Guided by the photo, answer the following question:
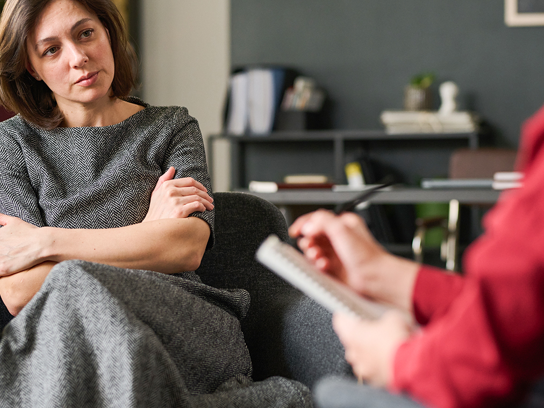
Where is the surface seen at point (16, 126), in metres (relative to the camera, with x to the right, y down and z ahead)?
(-0.56, -0.17, 1.62)

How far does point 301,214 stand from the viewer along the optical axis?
356 centimetres

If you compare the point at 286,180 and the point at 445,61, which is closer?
the point at 286,180

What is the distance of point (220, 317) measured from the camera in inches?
54.9

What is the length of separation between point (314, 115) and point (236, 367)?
3083 mm

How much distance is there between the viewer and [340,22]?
4397mm

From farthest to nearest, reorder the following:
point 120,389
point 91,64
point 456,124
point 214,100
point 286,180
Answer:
point 214,100 > point 456,124 > point 286,180 > point 91,64 > point 120,389

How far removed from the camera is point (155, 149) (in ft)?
5.28

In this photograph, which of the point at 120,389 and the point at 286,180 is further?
the point at 286,180

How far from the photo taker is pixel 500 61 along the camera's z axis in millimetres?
4196

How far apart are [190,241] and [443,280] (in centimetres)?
67

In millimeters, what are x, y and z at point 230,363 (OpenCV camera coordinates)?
(-77, 294, 1366)

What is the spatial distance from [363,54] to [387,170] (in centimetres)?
71

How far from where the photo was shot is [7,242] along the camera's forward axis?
55.9 inches

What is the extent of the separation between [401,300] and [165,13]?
4.52m

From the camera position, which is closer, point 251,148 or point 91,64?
point 91,64

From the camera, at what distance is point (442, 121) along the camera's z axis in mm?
4033

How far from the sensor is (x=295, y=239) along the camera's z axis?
3.70m

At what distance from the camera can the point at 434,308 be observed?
879 millimetres

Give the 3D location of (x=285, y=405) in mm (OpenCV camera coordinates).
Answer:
(23, 352, 1294)

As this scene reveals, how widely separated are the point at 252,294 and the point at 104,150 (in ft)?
1.49

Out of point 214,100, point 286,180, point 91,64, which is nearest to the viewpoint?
point 91,64

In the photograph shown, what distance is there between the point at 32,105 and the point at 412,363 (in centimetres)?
127
